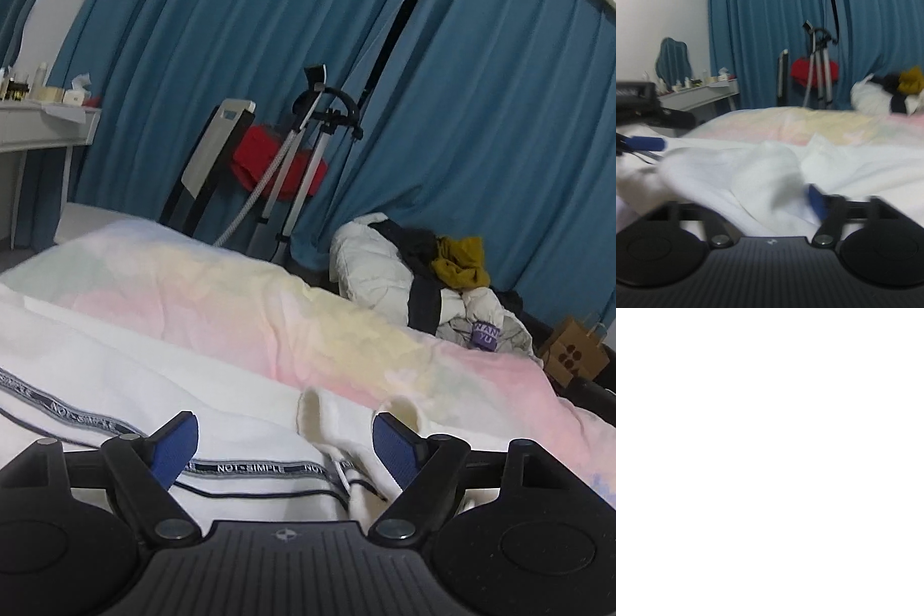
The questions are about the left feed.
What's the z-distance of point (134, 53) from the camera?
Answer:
Its depth is about 122.7 centimeters.
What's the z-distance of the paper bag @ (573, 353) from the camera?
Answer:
Its depth is about 147.7 centimeters.
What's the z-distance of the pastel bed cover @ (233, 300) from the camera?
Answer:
Its depth is about 46.5 centimeters.
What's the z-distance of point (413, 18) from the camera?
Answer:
Its depth is about 109.8 centimeters.
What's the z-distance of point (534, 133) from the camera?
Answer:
Its depth is about 133.3 centimeters.
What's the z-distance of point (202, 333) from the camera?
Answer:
Its depth is about 39.1 centimeters.
